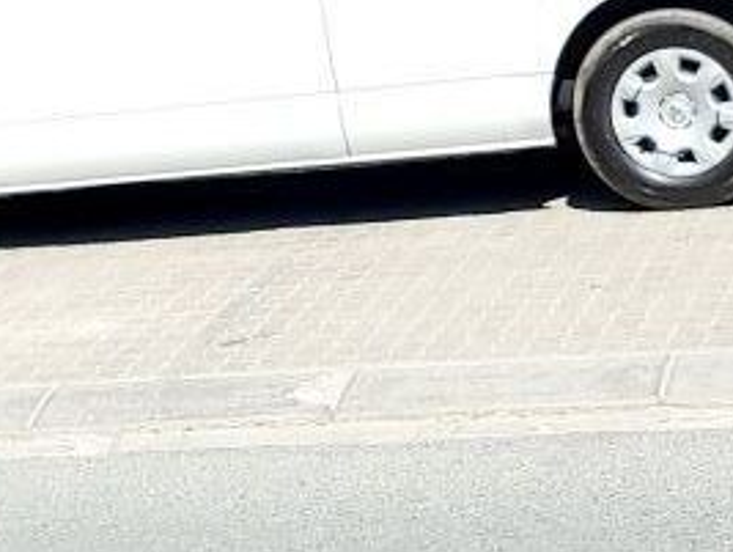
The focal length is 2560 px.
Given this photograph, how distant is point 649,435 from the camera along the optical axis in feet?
23.2

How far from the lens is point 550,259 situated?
874 centimetres

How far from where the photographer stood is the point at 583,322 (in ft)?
26.2

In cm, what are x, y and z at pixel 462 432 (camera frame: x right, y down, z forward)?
(27, 44, 732)

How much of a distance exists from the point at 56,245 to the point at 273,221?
33.8 inches

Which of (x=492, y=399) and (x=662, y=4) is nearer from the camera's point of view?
(x=492, y=399)

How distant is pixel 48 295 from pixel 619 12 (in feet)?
7.43

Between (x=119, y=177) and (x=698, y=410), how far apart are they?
298 cm

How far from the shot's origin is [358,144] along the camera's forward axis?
9.19 m

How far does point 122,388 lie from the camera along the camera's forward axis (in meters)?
7.91

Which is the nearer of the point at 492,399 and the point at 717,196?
the point at 492,399

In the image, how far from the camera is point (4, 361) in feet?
27.6

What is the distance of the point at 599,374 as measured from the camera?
750cm

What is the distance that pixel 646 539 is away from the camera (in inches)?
248

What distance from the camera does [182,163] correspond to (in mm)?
9334

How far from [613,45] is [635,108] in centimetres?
24

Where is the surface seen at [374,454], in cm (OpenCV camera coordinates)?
(2, 50, 722)

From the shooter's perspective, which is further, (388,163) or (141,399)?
(388,163)

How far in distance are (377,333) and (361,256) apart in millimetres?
990

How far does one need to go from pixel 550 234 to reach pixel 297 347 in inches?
51.6

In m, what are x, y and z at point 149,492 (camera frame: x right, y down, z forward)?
(-0.60, 0.60, 7.10)
